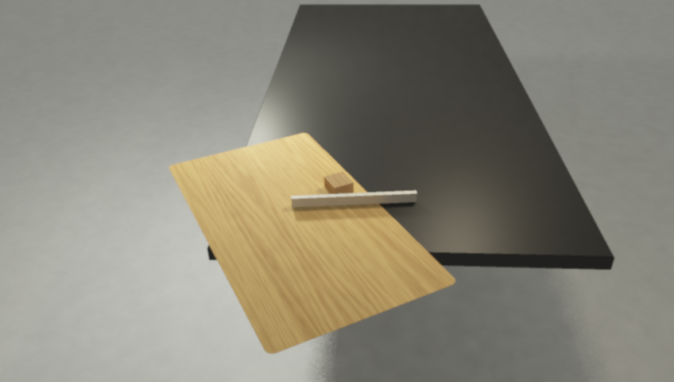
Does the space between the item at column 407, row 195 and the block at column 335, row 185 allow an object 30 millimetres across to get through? no
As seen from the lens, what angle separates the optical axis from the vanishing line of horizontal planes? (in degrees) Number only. 33
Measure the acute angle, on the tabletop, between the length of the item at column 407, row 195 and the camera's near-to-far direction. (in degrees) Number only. 87
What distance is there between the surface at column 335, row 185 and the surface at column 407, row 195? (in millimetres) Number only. 137
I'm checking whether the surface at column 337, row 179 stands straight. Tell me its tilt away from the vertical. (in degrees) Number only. 90
